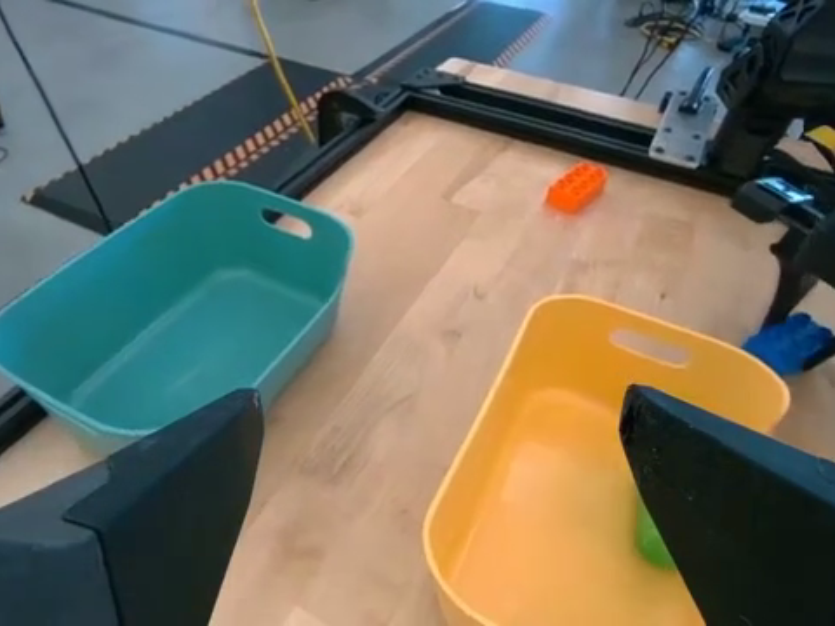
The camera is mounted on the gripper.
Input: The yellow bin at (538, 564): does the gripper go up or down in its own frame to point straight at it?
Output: Down
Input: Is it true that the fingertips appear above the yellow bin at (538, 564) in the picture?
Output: Yes
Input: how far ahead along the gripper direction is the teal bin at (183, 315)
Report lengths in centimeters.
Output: ~30.3 centimeters
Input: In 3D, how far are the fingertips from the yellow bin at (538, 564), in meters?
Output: ~0.237 meters
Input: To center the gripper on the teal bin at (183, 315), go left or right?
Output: Left
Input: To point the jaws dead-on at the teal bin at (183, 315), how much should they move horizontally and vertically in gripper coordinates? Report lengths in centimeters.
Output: 16.8 centimeters left, then 8.8 centimeters down
